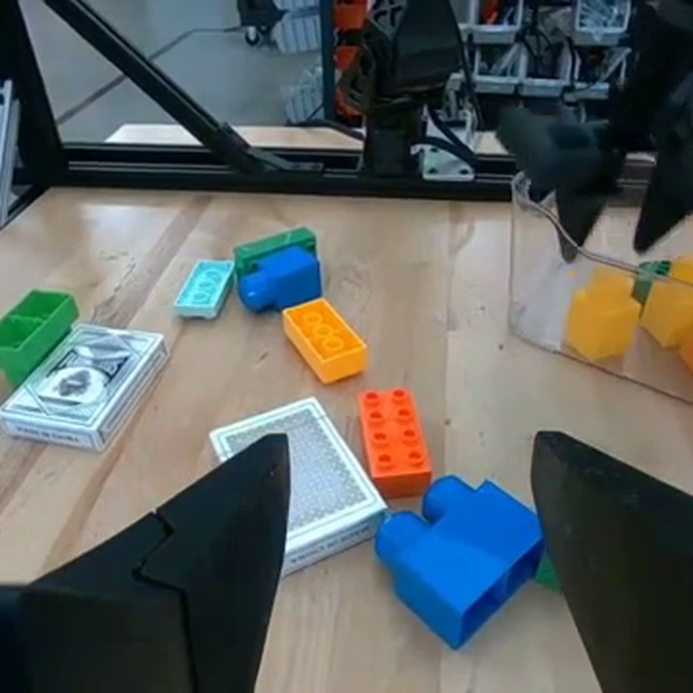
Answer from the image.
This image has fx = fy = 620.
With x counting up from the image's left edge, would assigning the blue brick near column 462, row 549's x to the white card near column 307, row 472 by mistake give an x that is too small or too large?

Too large.

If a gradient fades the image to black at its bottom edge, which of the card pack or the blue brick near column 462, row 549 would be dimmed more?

The blue brick.

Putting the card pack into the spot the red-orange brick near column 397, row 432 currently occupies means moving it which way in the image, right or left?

Right.

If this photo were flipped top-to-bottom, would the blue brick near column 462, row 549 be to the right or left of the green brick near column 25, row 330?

Right.

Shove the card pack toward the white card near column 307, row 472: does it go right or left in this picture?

Right.

